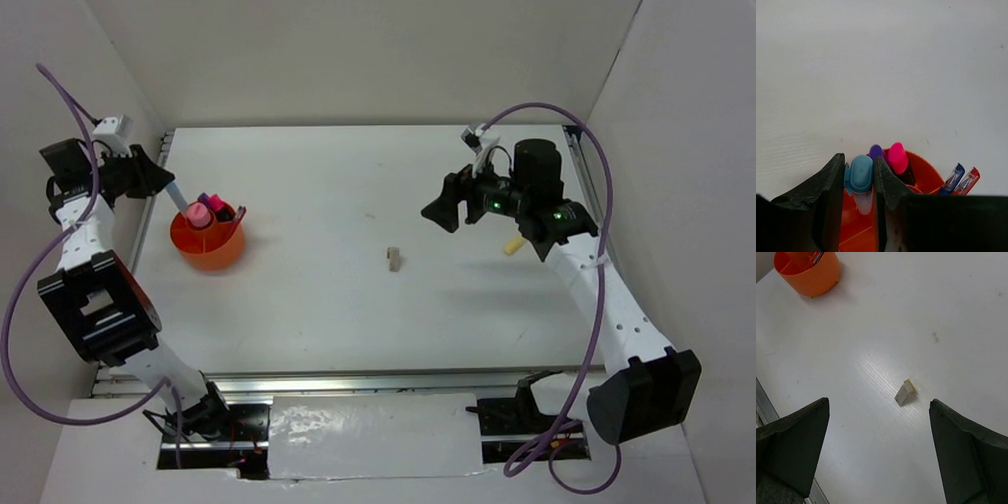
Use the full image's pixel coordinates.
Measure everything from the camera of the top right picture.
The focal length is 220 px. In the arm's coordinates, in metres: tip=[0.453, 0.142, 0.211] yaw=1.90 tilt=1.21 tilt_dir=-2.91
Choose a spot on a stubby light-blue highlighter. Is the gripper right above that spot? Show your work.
Stubby light-blue highlighter: pixel (859, 176)
Spot straight below the gripper: (858, 160)
Offset right in the picture: about -0.003 m
Offset up in the picture: about -0.012 m
Picture right, in the arm's axes = (cos(yaw), sin(yaw)) = (cos(1.90), sin(1.90)) = (-0.323, 0.946)
Picture up, in the arm's axes = (-sin(yaw), cos(yaw)) = (-0.946, -0.323)
Move = offset right * picture right + offset up * picture up = -0.003 * (-0.323, 0.946) + (-0.012) * (-0.946, -0.323) = (0.012, 0.001) m
New position = tip + move = (0.453, 0.142) + (0.012, 0.001) = (0.465, 0.143) m
Length of the move = sqrt(0.012^2 + 0.001^2) = 0.012 m
Lined up (within 0.02 m)? 0.012 < 0.02, so yes
